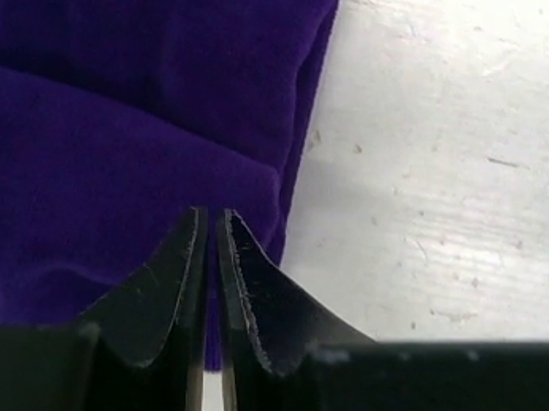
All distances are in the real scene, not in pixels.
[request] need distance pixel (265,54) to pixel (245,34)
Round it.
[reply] 1 centimeter
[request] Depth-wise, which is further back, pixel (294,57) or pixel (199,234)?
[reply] pixel (294,57)
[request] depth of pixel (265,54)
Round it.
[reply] 19 centimeters
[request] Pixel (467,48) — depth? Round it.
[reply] 20 centimeters
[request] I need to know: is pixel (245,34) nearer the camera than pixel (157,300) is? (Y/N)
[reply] N
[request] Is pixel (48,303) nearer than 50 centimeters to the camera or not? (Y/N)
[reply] Y
